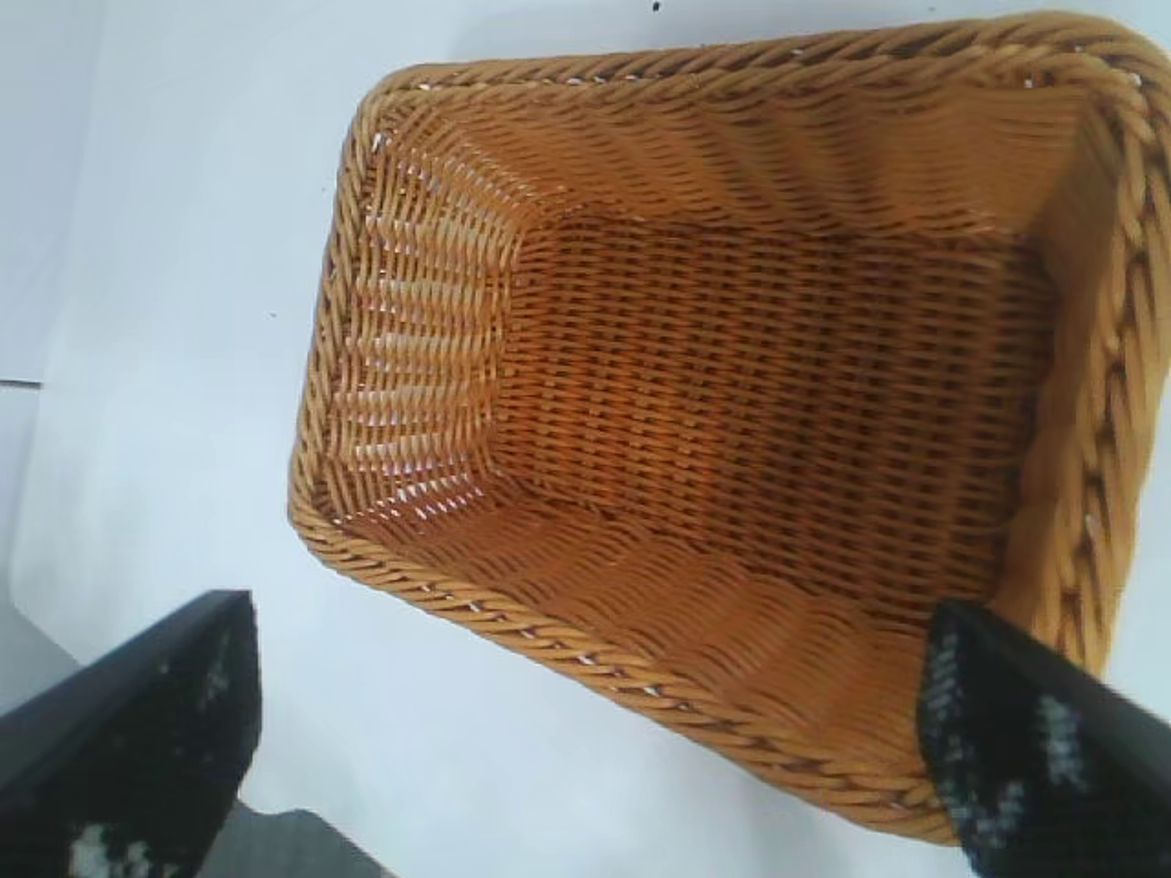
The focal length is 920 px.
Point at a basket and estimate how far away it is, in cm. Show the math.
Position in the image: (732, 64)
Opposite edges: (729, 46), (729, 760)
Size in the image = 760 - 46 = 714 px
Actual size ~ 18.6 cm
Depth = focal length * actual size / size in the image = 920 * 18.6 / 714 = 24.0 cm
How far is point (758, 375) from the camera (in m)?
0.33
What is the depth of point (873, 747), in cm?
21.5
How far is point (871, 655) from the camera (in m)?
0.27
